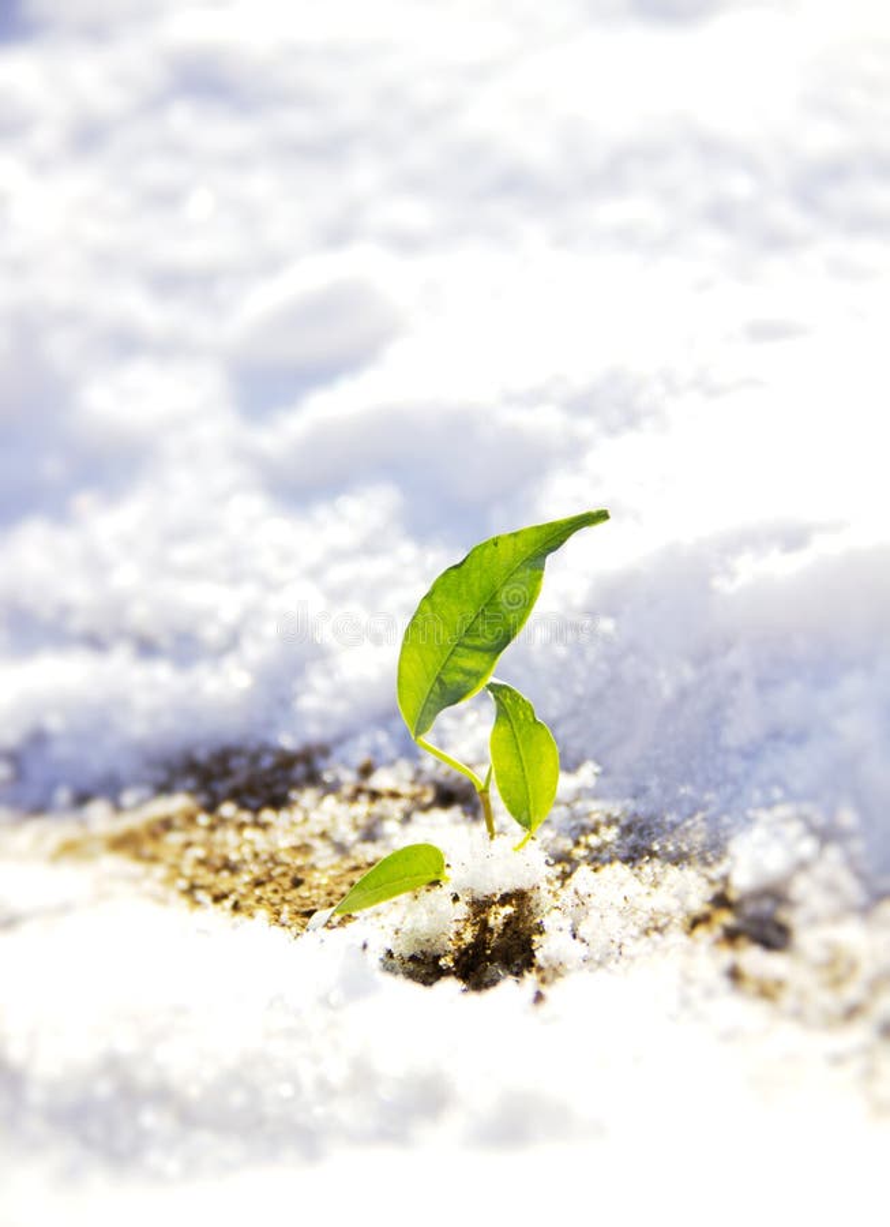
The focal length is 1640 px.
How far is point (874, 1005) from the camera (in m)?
0.34
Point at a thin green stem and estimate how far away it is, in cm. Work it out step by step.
Position in the image: (470, 777)
Opposite edges: (424, 738), (494, 837)
Span in pixels = √((494 - 424)² + (837 - 738)²) = 121 px
Real span ≈ 3.2 cm
Distance from the camera = focal length × real span / span in pixels = 1640 × 3.2 / 121 = 43.4 cm
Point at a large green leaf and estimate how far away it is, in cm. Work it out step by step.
Position in the image: (474, 618)
Opposite edges: (401, 710), (586, 511)
Span in pixels = √((586 - 401)² + (710 - 511)²) = 272 px
Real span ≈ 6.9 cm
Distance from the camera = focal length × real span / span in pixels = 1640 × 6.9 / 272 = 41.6 cm
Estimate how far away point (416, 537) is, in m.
0.61
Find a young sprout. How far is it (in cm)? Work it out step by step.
Position in the image: (458, 674)
Opposite edges: (425, 882), (519, 531)
Span in pixels = √((519 - 425)² + (882 - 531)²) = 363 px
Real span ≈ 9.3 cm
Distance from the camera = focal length × real span / span in pixels = 1640 × 9.3 / 363 = 42.0 cm
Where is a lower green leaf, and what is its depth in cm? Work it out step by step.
Position in the image: (522, 757)
Opposite edges: (503, 682), (537, 828)
Span in pixels = √((537 - 503)² + (828 - 682)²) = 150 px
Real span ≈ 3.9 cm
Distance from the camera = focal length × real span / span in pixels = 1640 × 3.9 / 150 = 42.6 cm
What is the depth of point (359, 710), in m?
0.56
